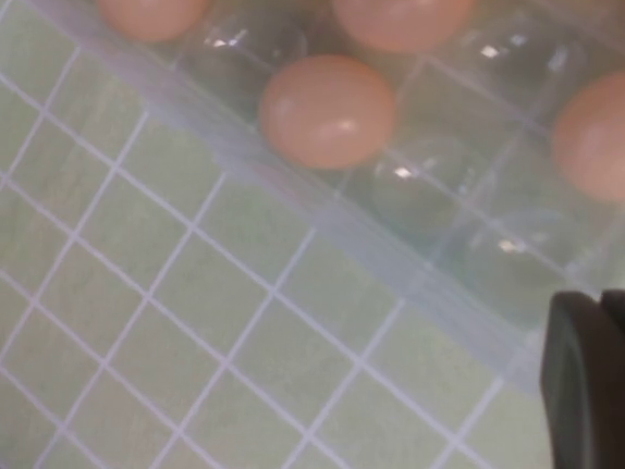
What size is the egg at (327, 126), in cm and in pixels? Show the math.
Physical size: about 4.1 cm
Opposite edges: (327, 56), (327, 168)
Apparent size = 168 - 56 = 112 px
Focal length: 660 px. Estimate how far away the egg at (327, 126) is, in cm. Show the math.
Distance = focal length * physical size / apparent size = 660 * 4.1 / 112 = 24.2 cm
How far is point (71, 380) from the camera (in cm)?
33.2
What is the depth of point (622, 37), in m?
0.243
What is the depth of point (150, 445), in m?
0.317
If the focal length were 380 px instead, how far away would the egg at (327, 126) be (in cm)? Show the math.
Distance = focal length * physical size / apparent size = 380 * 4.1 / 112 = 13.9 cm
